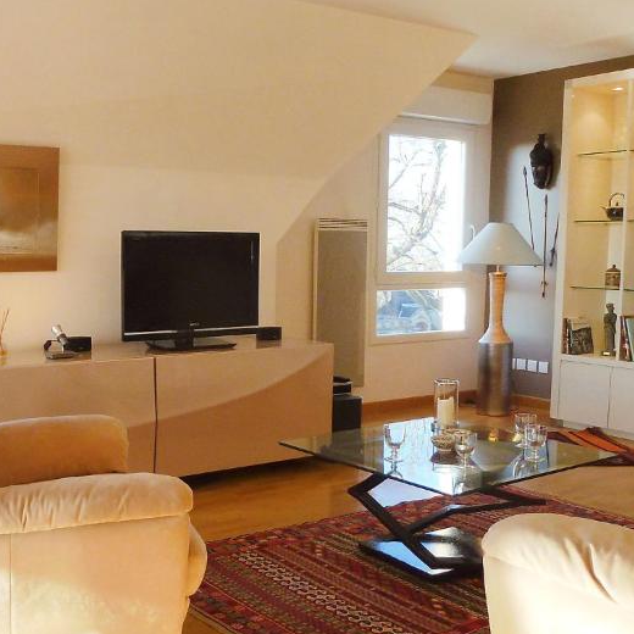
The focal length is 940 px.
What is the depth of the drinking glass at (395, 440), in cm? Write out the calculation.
Edges: (393, 422), (395, 462)
Physical size ≈ 16.1 cm
Apparent size = √((395 − 393)² + (462 − 422)²) = 40 px
Depth = focal length × physical size ÷ apparent size = 940 × 16.1 ÷ 40 = 378.4 cm
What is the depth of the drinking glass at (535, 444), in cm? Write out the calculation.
Edges: (536, 422), (533, 461)
Physical size ≈ 15.0 cm
Apparent size = √((536 − 533)² + (461 − 422)²) = 39 px
Depth = focal length × physical size ÷ apparent size = 940 × 15.0 ÷ 39 = 361.5 cm
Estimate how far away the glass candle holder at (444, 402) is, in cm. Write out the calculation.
Edges: (446, 378), (445, 430)
Physical size ≈ 20.8 cm
Apparent size = √((446 − 445)² + (430 − 378)²) = 52 px
Depth = focal length × physical size ÷ apparent size = 940 × 20.8 ÷ 52 = 376.0 cm
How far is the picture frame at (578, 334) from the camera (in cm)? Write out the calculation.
Edges: (572, 319), (572, 355)
Physical size ≈ 23.7 cm
Apparent size = 355 − 319 = 36 px
Depth = focal length × physical size ÷ apparent size = 940 × 23.7 ÷ 36 = 618.8 cm
